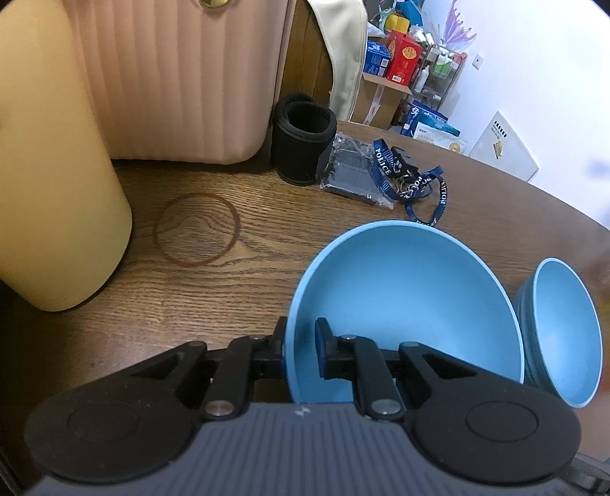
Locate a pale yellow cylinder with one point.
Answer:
(49, 172)

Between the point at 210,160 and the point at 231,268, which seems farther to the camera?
the point at 210,160

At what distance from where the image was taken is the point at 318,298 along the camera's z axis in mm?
153

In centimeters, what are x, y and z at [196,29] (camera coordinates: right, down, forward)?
(-7.1, -14.9, 13.3)

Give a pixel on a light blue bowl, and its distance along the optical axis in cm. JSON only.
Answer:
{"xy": [400, 305], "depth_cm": 18.3}

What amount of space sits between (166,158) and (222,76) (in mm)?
107

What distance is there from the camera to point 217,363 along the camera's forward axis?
85mm

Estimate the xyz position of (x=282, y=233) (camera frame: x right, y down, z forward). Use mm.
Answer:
(-19, -18, 238)

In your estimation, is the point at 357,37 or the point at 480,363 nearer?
the point at 480,363

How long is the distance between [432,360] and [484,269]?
10.4 cm

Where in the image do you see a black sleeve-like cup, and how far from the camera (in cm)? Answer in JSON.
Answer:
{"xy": [301, 145], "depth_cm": 22.6}

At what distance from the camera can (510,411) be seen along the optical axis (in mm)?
46

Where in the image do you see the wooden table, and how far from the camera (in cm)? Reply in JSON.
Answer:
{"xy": [228, 274], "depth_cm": 21.0}

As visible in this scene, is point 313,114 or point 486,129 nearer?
point 313,114

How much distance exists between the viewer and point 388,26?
5.184ft

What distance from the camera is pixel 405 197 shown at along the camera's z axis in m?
0.280

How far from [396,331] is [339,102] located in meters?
0.410

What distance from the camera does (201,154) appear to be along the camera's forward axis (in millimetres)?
233

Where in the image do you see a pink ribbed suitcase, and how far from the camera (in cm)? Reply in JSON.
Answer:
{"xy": [182, 76], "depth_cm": 16.4}

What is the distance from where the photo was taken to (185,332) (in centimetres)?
18.2

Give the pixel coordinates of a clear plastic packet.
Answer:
(355, 175)

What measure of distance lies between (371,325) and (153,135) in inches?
9.23

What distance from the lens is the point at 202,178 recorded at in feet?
0.835
